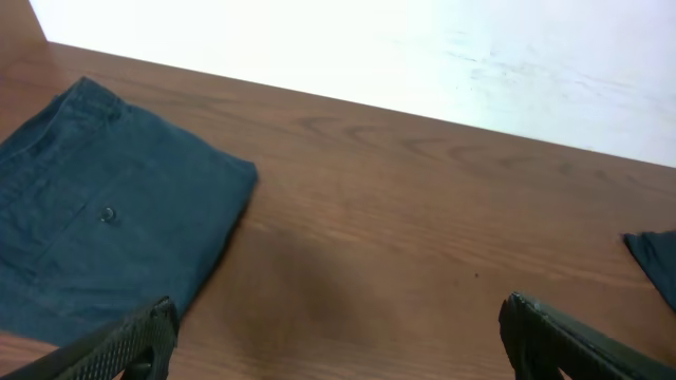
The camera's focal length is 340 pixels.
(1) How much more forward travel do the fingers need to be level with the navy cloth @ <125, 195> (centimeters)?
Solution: 25.4 cm
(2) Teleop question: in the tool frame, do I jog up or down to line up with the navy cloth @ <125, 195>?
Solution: Down
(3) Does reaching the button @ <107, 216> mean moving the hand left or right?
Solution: Left
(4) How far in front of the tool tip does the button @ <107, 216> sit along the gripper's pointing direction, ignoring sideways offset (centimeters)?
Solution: 22.9 cm
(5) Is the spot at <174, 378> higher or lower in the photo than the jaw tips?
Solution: Lower
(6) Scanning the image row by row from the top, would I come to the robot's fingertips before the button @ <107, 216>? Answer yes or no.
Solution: No
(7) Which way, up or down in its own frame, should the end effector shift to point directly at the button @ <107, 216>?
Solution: Down
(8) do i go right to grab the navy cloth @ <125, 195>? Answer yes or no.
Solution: No
